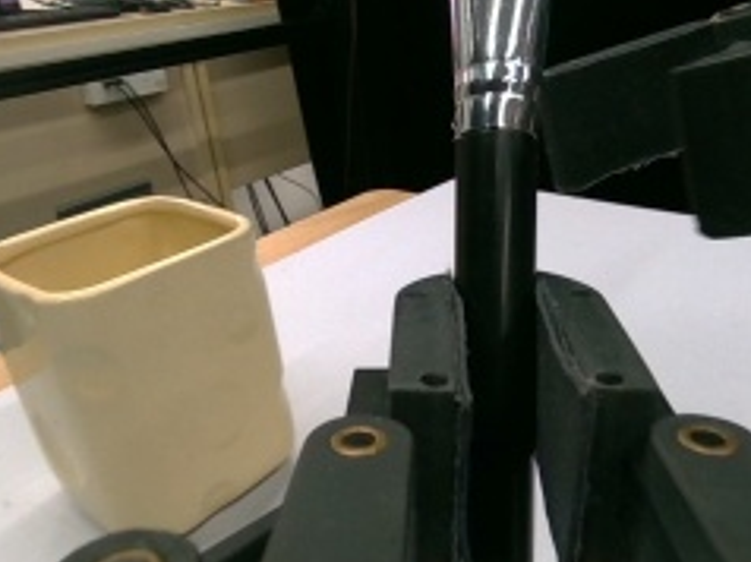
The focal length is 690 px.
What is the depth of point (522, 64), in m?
0.09
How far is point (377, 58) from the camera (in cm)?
141.8
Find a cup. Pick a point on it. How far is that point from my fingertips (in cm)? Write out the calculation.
Where the fingertips would meet: pixel (482, 338), depth: about 11.4 cm
Cup: pixel (124, 288), depth: about 21.2 cm
Ahead = object depth - fingertip depth = 21.2 - 11.4 = 9.8 cm
Right of the fingertips: about -10.3 cm
Down from the fingertips: about -0.9 cm
Straight-line distance = sqrt(ahead^2 + right^2 + down^2) = sqrt(9.8^2 + (-10.3)^2 + (-0.9)^2) = 14.2 cm
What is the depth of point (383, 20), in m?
1.37
